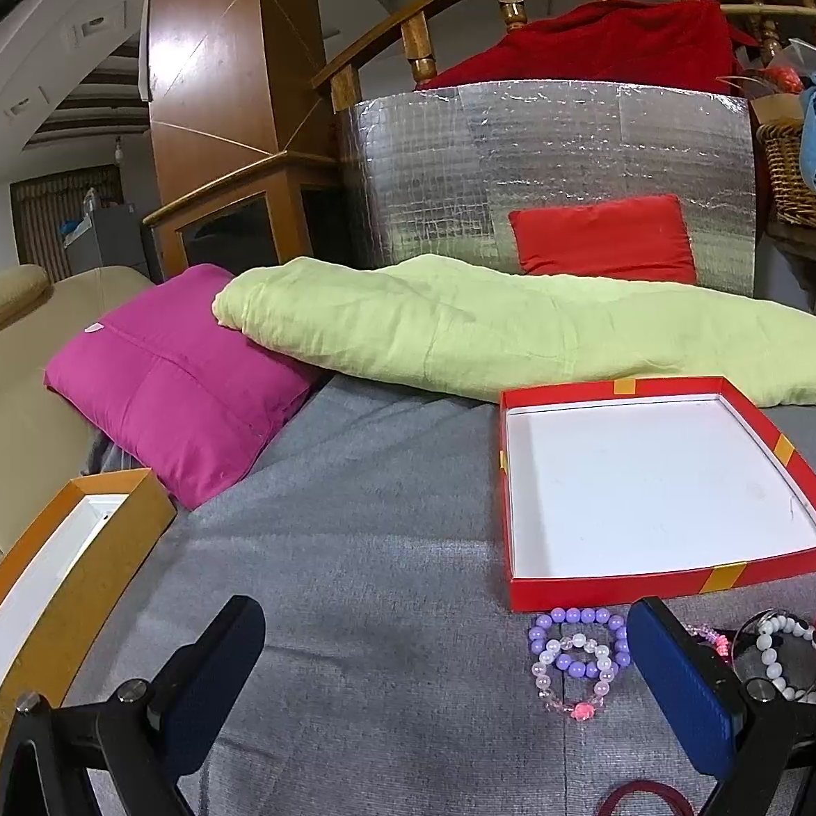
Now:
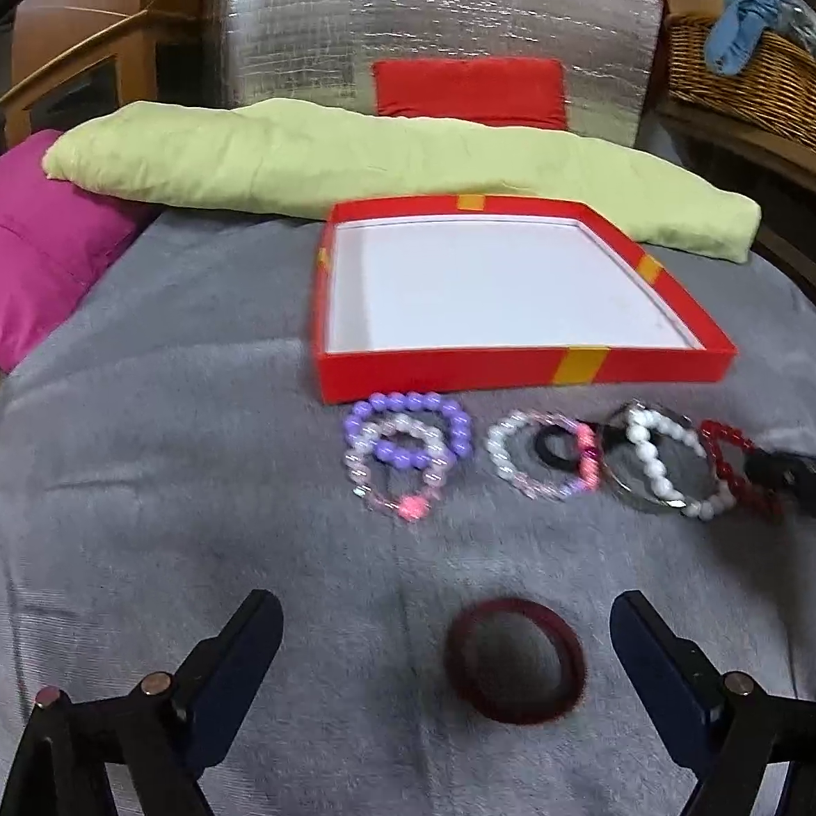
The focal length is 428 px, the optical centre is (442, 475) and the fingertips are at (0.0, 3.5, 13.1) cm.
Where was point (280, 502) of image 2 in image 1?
[474, 698]
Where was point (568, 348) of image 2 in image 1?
[714, 567]
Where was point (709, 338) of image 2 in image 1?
out of view
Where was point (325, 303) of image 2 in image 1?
[508, 514]
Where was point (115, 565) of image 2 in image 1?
[320, 726]
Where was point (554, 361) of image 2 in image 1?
[703, 578]
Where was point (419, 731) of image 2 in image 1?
out of view
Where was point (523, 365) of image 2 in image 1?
[676, 583]
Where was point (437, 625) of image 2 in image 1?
[590, 798]
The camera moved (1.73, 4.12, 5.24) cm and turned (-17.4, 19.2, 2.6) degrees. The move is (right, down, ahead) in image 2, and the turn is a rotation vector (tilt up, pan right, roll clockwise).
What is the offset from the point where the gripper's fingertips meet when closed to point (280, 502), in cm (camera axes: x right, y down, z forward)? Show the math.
Match in image 1: (474, 698)
Lens distortion: too large to triangulate
Estimated depth ≈ 17.6 cm
Right of the camera ≈ -7.0 cm
Down from the camera ≈ 1.2 cm
From the fingertips = (right, down, depth) - fingertips = (-7.0, 1.2, 17.6) - (0.0, 3.5, 13.1) = (-7.0, -2.3, 4.5) cm
Between the fingers? no
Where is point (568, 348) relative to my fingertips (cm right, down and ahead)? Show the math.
Match in image 1: (714, 567)
Lens distortion: too large to triangulate
Estimated depth ≈ 20.7 cm
Right of the camera ≈ 6.5 cm
Down from the camera ≈ -6.5 cm
From the fingertips = (right, down, depth) - fingertips = (6.5, -6.5, 20.7) - (0.0, 3.5, 13.1) = (6.5, -10.0, 7.6) cm
Between the fingers? no
